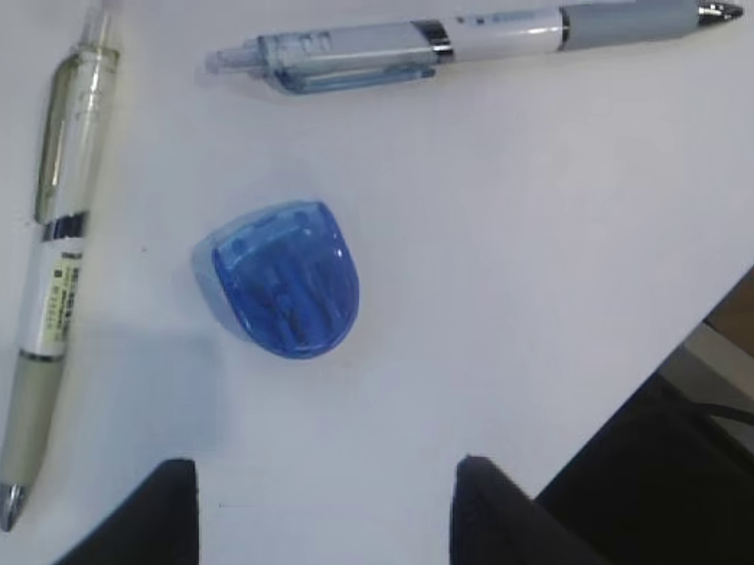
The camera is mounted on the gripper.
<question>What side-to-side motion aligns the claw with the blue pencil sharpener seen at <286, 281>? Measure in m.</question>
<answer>left: 0.010</answer>
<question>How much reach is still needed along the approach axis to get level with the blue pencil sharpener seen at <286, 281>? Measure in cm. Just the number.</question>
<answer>8.4</answer>
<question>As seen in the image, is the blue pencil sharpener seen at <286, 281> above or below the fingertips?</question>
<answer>above</answer>
